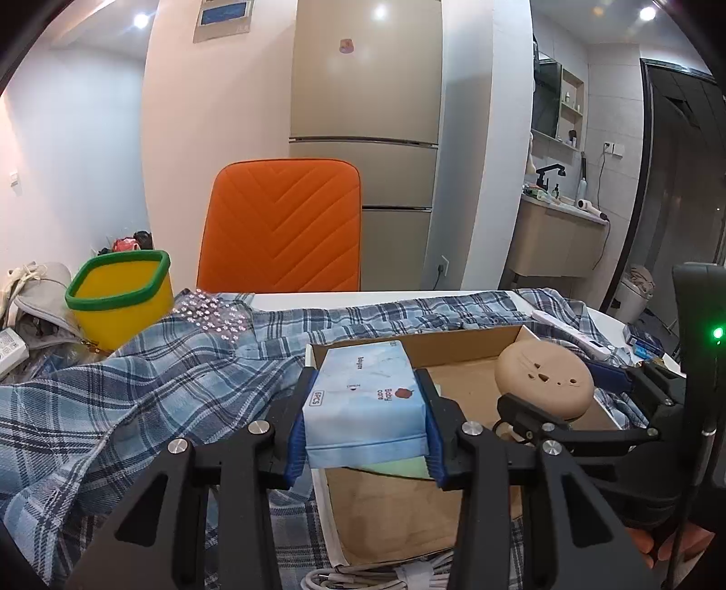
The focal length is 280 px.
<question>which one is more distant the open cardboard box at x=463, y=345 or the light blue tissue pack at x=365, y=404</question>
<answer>the open cardboard box</answer>
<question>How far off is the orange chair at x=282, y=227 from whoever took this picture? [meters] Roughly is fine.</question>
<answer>0.53 m</answer>
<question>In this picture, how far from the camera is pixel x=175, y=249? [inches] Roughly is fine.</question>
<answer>54 in</answer>
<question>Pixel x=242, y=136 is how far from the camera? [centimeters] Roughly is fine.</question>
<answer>114 cm</answer>
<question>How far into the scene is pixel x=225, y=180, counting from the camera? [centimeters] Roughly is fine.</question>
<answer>52 cm</answer>
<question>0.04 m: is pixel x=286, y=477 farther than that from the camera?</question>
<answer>yes</answer>
